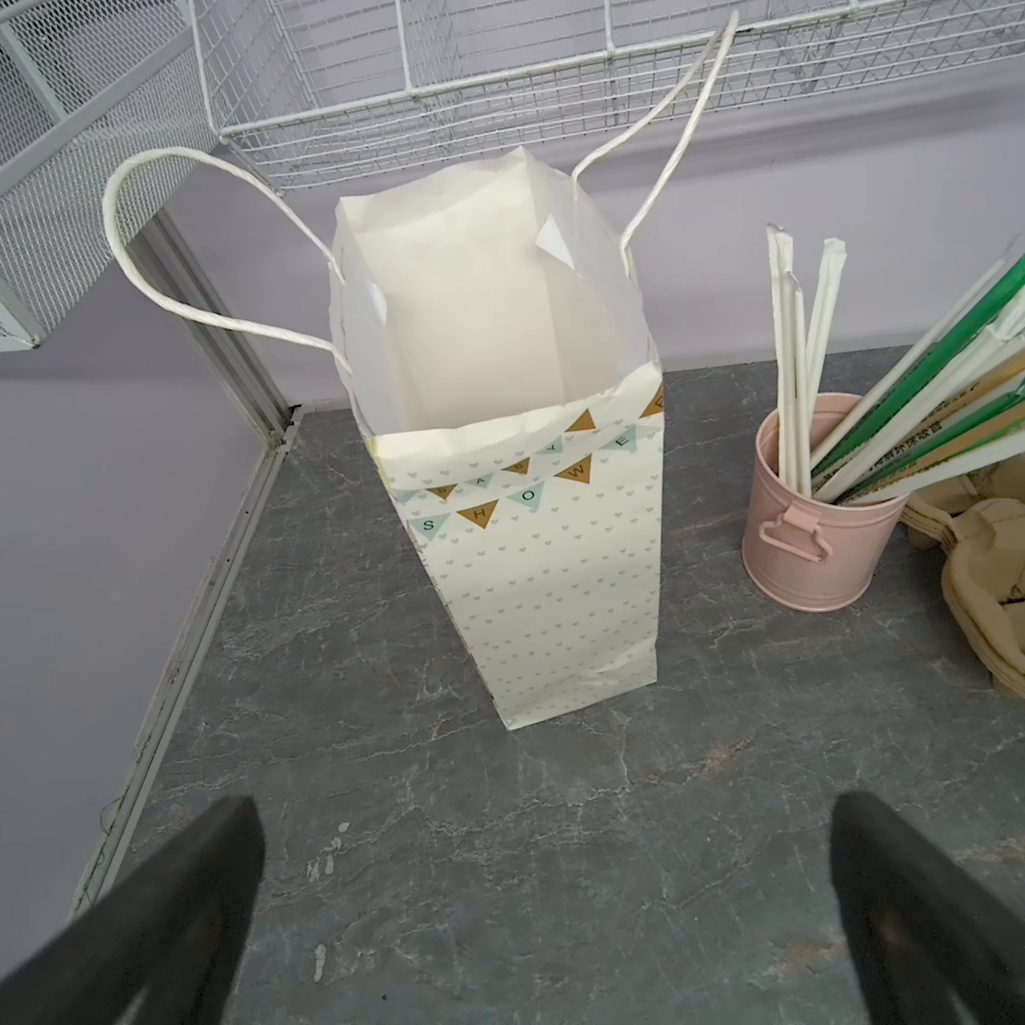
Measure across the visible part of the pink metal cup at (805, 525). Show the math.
Actual size ≈ 9.3 cm
Edges: (751, 490), (874, 570)
Size in pixels = √((874 - 751)² + (570 - 490)²) = 147 px
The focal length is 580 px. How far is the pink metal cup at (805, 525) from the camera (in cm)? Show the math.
Distance = focal length × actual size / size in pixels = 580 × 9.3 / 147 = 36.7 cm
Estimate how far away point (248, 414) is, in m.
0.674
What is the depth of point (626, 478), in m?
0.251
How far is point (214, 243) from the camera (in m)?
0.566
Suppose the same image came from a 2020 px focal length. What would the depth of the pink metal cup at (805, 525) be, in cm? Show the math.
Distance = focal length × actual size / size in pixels = 2020 × 9.3 / 147 = 127.8 cm
